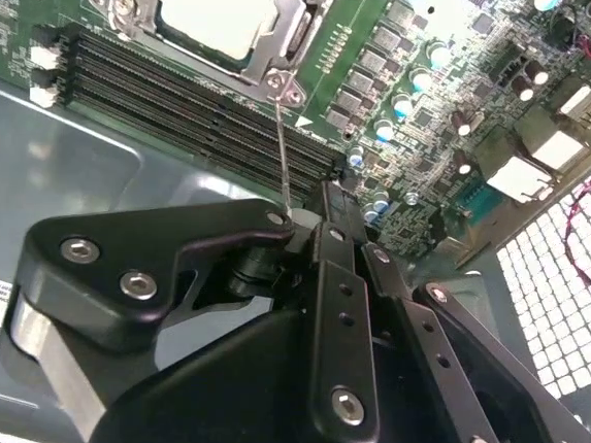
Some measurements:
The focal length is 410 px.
### Looking at this photo, is the surface at (28, 196) or the surface at (141, 320) farther from where the picture was taken?
surface at (28, 196)

### Which is further off, the surface at (161, 216) or the surface at (178, 24)?
surface at (178, 24)

### Give me the depth of the surface at (233, 74). (in centimetres)
18.9

### How far from the camera would you say the surface at (351, 174) is in centimetres?
20.5

### Depth of the surface at (110, 63) from the viewer in centimetres?
19.5

